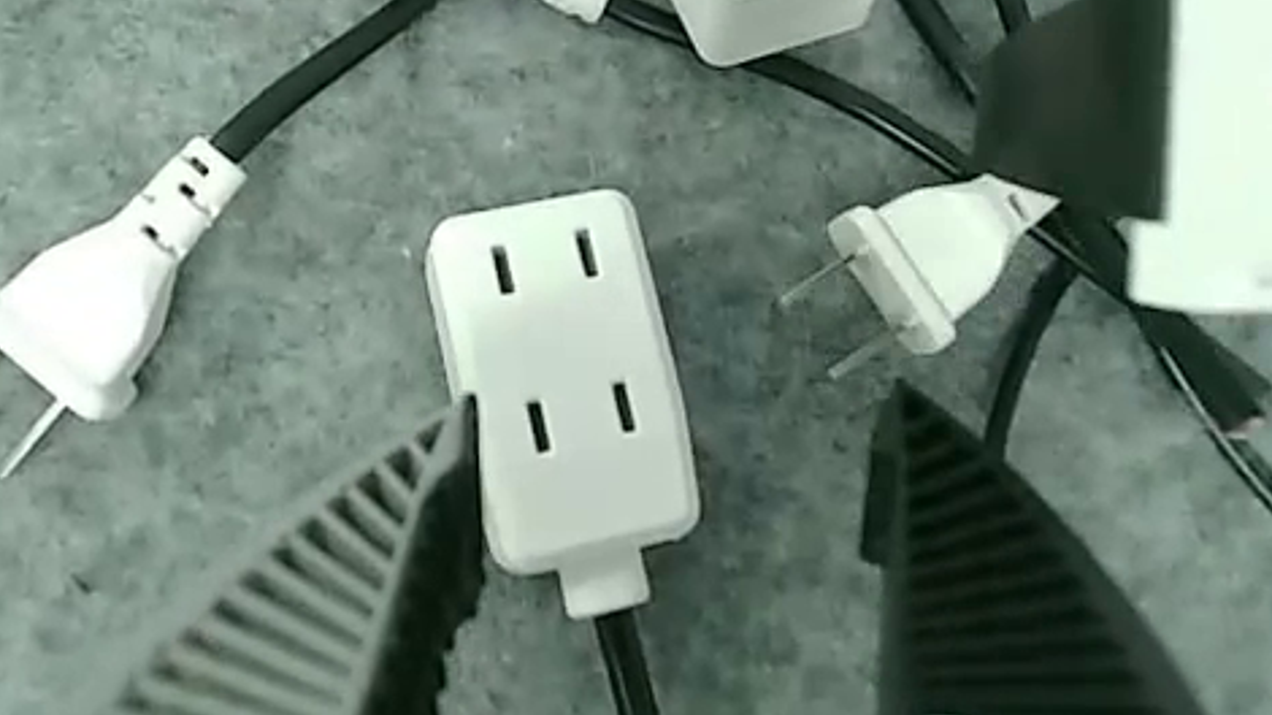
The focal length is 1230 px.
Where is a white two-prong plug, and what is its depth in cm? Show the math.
Pixel: (924, 255)
Edge pixels: (845, 213), (970, 308)
Span in the image = sqrt((970 - 845)^2 + (308 - 213)^2) = 157 px
Physical span: about 2.0 cm
Distance from the camera = focal length * physical span / span in the image = 1230 * 2.0 / 157 = 15.7 cm
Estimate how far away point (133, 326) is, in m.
0.147
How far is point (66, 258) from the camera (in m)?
0.146
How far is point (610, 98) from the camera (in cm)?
16.8
